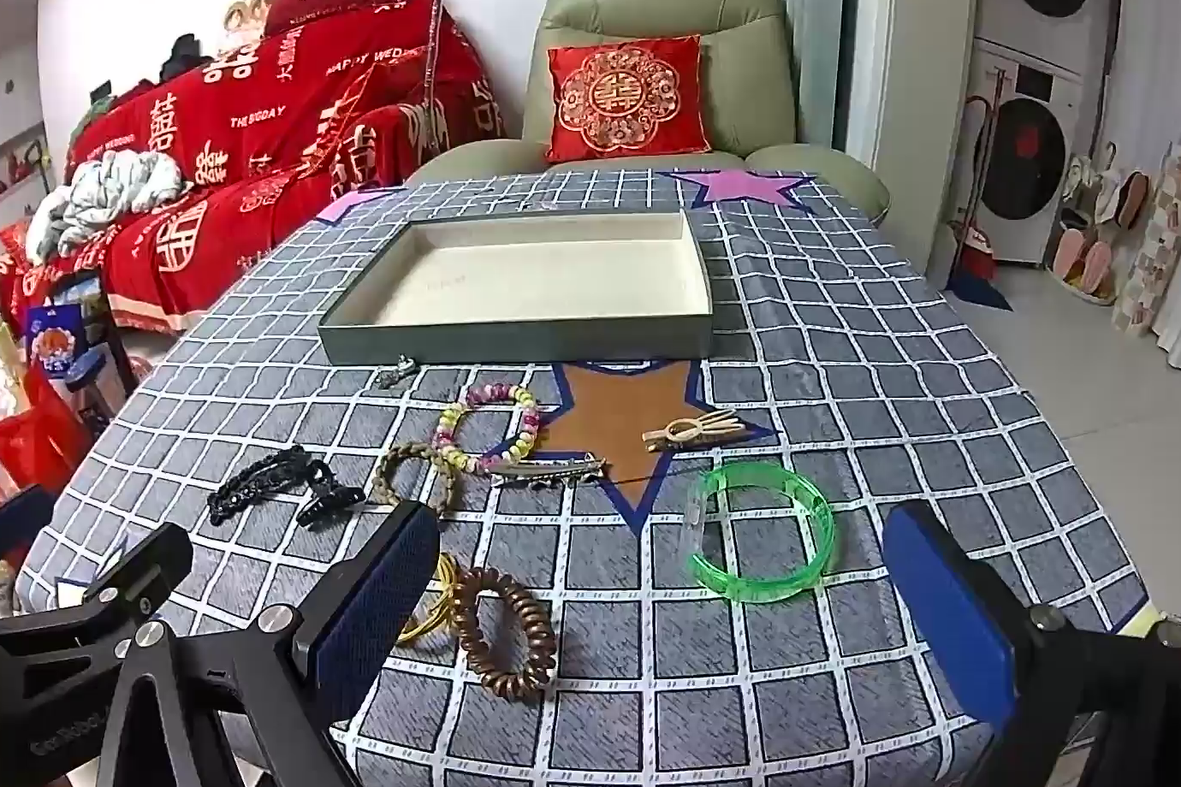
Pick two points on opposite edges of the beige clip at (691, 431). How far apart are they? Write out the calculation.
Actual span ≈ 5.6 cm
Edge pixels: (644, 441), (741, 421)
Span in the image = sqrt((741 - 644)^2 + (441 - 421)^2) = 99 px
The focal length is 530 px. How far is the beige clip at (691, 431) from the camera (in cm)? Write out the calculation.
Depth = focal length * actual span / span in the image = 530 * 5.6 / 99 = 30.0 cm
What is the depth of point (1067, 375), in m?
1.30
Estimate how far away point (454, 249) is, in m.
0.52
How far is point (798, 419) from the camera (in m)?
0.31
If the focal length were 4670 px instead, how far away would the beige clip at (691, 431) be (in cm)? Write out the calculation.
Depth = focal length * actual span / span in the image = 4670 * 5.6 / 99 = 264.2 cm
